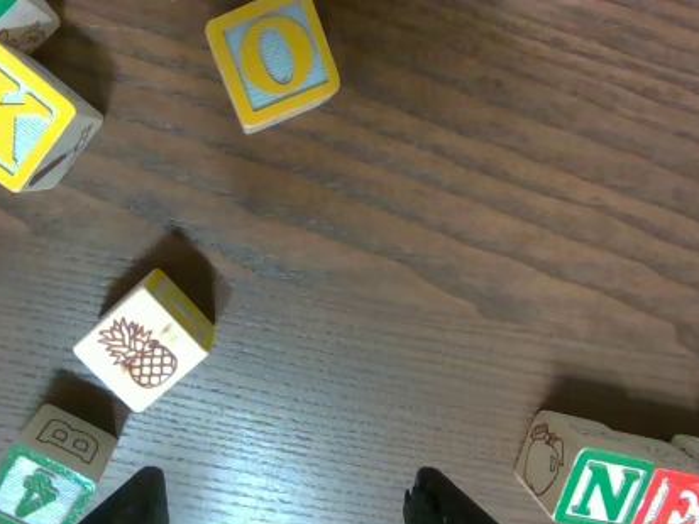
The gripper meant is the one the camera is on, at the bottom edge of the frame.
[INFO] closer to TCP (the pineapple block @ (146, 345)/the plain yellowish cube @ (266, 39)): the pineapple block
[INFO] Euclidean distance to the green cube @ (36, 499) from fingertips: 11.7 cm
